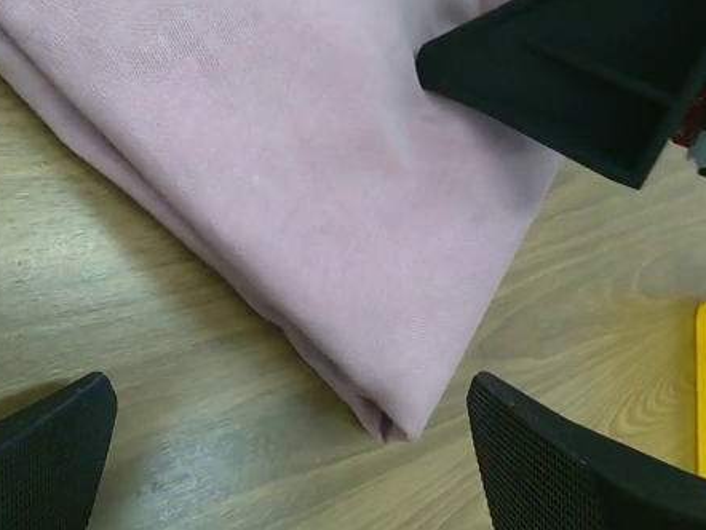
A string stretched from pixel x=702, y=39 to pixel x=7, y=126 would measure 0.173 metres.
The range from the camera to pixel x=146, y=350 is 0.162 metres.
Out of pixel x=556, y=372 and pixel x=593, y=107, closest to the camera is pixel x=593, y=107.
Of pixel x=210, y=449 and pixel x=417, y=128, the more distant from the viewpoint is pixel x=417, y=128.
The range offset of pixel x=702, y=39 beyond pixel x=7, y=126 is 0.022 metres.
